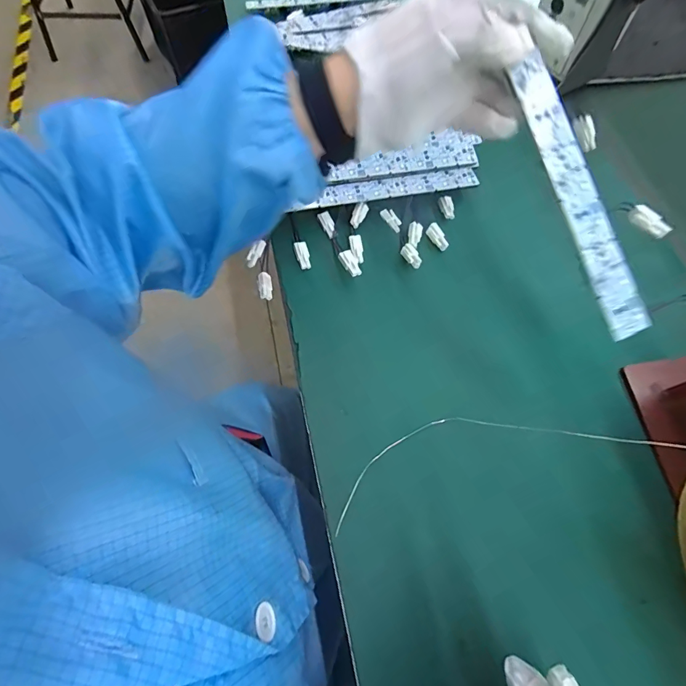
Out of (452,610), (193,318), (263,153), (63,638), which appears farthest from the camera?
(193,318)

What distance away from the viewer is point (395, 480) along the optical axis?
327 millimetres

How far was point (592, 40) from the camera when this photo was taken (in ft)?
1.30

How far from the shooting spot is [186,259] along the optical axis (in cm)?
29.5

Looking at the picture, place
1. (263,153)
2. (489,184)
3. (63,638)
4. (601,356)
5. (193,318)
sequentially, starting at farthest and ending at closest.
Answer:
(193,318) > (489,184) > (601,356) > (263,153) > (63,638)

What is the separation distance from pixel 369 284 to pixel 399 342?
2.28 inches

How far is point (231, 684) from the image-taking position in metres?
0.20

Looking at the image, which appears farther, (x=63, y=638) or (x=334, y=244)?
(x=334, y=244)

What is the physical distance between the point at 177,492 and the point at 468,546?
20.2cm

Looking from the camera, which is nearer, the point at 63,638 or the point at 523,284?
the point at 63,638

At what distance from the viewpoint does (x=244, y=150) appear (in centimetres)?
23.0

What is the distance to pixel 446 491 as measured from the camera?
314 millimetres

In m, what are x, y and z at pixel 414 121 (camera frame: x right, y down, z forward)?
(0.046, -0.145, 0.263)

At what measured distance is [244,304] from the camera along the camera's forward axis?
48.08 inches

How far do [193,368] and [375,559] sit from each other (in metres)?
1.03

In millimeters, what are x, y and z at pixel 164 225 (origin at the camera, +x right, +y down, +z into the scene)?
(-117, -77, 265)

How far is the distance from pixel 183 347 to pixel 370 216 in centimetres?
99.1

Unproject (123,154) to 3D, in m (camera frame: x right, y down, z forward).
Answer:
(-0.134, -0.115, 0.246)

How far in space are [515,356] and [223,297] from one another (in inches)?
40.11

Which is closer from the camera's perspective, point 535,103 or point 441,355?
point 535,103

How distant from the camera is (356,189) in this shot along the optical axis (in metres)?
0.36

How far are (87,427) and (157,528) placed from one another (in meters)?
0.06

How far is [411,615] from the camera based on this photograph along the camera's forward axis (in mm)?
269
